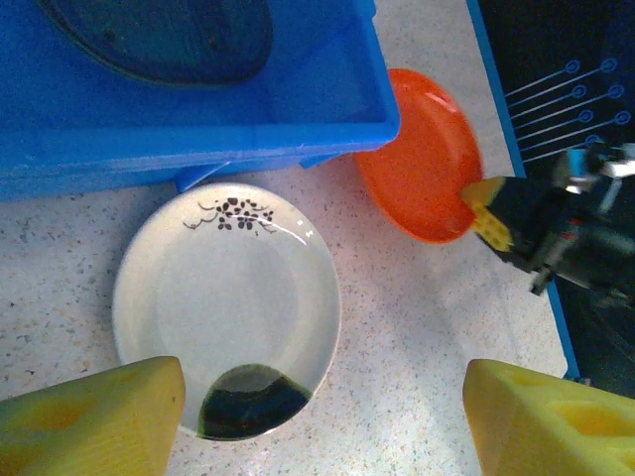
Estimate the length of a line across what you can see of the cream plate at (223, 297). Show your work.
Physical span ≈ 15.0 cm
Edges: (147, 220), (313, 395)
Span in the image = √((313 - 147)² + (395 - 220)²) = 241 px
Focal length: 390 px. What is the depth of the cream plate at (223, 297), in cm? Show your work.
Distance from the camera = focal length · physical span / span in the image = 390 · 15.0 / 241 = 24.3 cm
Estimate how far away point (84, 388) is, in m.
0.07
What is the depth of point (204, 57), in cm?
24.8
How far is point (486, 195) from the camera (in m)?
0.32
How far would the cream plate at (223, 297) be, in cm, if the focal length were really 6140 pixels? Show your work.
Distance from the camera = focal length · physical span / span in the image = 6140 · 15.0 / 241 = 382.2 cm
